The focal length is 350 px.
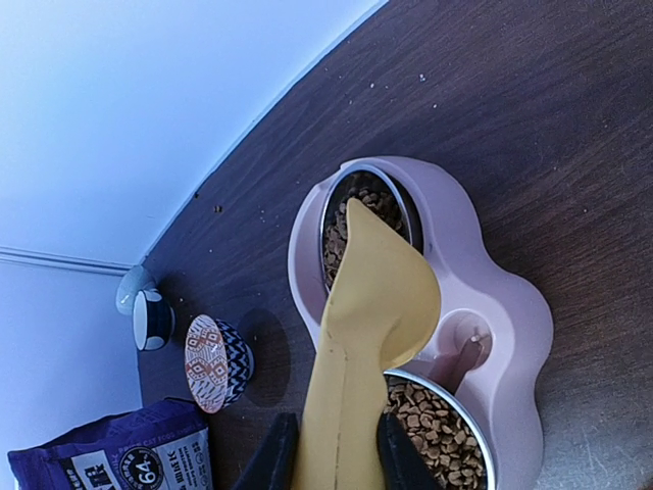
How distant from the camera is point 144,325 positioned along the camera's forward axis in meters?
0.537

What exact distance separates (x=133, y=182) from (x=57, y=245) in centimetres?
36.5

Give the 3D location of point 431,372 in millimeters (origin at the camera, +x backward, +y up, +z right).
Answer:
(-184, -74, 57)

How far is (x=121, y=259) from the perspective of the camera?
83.5 cm

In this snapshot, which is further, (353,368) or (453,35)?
(453,35)

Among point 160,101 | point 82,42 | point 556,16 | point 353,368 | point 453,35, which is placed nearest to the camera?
point 353,368

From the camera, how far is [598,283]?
0.165 m

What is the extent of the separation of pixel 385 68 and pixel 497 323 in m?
0.263

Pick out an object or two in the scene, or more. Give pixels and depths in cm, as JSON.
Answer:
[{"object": "yellow scoop", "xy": [372, 307], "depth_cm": 11.8}, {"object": "pink double feeder", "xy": [490, 296], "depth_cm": 16.9}]

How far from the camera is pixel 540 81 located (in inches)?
7.97

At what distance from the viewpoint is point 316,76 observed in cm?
39.0

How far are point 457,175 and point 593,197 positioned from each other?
0.337 ft

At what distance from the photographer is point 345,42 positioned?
0.361m

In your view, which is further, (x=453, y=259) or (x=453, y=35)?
(x=453, y=35)

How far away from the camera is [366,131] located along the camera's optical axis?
1.042 feet

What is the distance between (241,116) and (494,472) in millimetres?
514

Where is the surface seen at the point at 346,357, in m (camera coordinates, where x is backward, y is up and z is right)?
(-0.100, -0.034, 0.004)

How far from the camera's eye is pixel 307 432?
0.256ft
